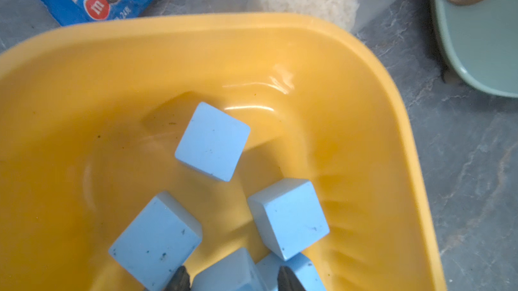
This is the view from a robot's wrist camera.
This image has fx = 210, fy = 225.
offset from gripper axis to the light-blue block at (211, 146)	left by 1.1 cm and up by 4.2 cm
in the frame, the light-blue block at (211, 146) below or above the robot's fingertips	above
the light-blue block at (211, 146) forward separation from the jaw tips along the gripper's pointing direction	3.2 cm
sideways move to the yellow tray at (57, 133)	left by 7.6 cm
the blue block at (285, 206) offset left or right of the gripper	right by 2.7 cm
